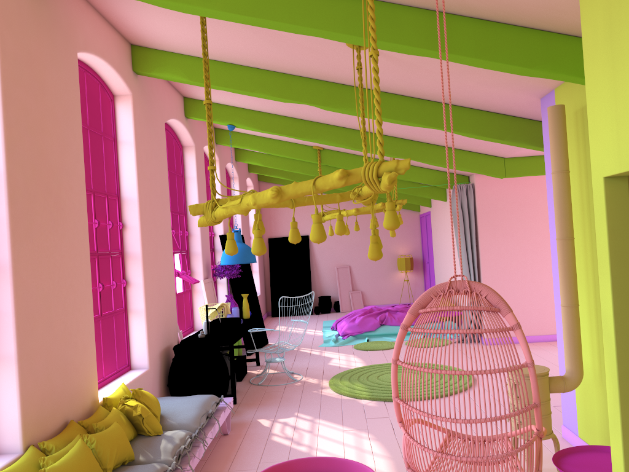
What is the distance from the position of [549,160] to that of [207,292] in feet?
17.2

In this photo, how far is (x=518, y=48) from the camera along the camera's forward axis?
362 cm

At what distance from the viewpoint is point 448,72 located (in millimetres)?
3297

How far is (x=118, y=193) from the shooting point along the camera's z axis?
5687 millimetres

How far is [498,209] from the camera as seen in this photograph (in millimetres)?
9304

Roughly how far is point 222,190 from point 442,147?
4354mm

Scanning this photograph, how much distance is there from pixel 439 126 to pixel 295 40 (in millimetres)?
1822

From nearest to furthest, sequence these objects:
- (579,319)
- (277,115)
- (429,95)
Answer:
(579,319) → (429,95) → (277,115)

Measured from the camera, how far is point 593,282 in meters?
4.17

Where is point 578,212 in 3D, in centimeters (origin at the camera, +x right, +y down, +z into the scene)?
(211, -24, 435)

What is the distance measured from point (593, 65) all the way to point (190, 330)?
21.8 feet

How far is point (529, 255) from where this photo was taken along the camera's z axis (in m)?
9.28

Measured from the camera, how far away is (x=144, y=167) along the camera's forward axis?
233 inches

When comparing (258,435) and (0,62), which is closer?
(0,62)

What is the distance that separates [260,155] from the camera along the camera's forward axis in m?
11.8

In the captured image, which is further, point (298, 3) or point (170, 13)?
point (170, 13)

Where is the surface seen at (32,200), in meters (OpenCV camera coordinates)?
(-1.90, -0.28, 3.66)

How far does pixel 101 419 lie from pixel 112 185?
248 cm

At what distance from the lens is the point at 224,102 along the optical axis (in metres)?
7.66

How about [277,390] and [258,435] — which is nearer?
[258,435]

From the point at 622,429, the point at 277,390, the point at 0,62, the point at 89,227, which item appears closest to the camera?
the point at 622,429

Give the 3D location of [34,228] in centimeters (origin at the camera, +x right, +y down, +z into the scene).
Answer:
(-188, -9, 366)

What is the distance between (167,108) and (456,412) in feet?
16.5
